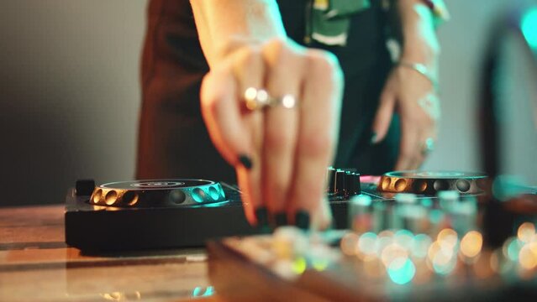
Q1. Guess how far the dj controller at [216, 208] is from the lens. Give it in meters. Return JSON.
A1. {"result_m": 0.902}

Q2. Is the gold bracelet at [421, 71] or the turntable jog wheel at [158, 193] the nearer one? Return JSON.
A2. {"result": "turntable jog wheel"}

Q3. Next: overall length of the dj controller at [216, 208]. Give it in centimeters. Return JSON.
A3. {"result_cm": 38.8}

